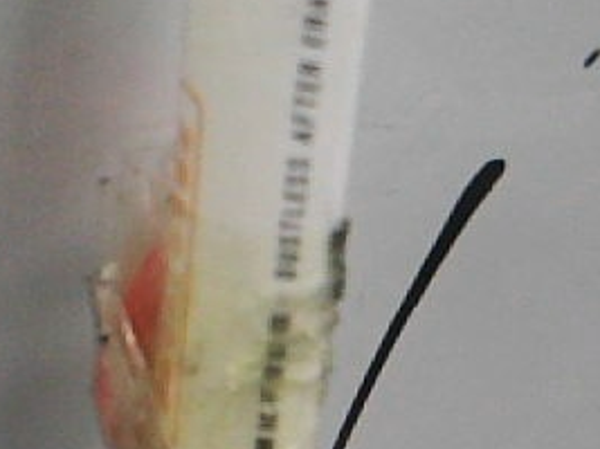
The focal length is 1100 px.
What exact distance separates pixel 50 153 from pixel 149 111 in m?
0.012

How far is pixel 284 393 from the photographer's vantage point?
97 millimetres

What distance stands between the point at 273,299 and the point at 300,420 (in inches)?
0.52

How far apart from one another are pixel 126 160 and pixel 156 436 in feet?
0.120

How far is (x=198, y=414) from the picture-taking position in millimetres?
97

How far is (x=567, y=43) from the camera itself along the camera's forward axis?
0.477 feet

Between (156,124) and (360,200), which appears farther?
(360,200)

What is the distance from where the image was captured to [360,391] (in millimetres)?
177

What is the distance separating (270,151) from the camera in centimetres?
8.9

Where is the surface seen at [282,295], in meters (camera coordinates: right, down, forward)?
(-0.002, 0.006, 0.093)

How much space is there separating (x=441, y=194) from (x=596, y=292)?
0.048 m

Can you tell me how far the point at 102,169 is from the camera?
0.410 ft

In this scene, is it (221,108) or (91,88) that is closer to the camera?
(221,108)

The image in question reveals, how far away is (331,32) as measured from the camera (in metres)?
0.087

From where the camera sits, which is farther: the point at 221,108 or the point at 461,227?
the point at 461,227

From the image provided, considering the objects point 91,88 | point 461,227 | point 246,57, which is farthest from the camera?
point 461,227

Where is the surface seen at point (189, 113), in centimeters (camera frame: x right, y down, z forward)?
(-0.9, -0.9, 9.0)

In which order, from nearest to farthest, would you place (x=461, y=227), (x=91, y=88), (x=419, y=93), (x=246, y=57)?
(x=246, y=57) → (x=91, y=88) → (x=419, y=93) → (x=461, y=227)

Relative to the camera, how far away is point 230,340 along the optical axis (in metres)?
0.094

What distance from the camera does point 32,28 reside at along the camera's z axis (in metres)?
0.110

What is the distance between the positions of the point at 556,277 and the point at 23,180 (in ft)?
0.305

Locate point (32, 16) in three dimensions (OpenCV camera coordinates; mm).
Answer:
(-27, -21, 109)
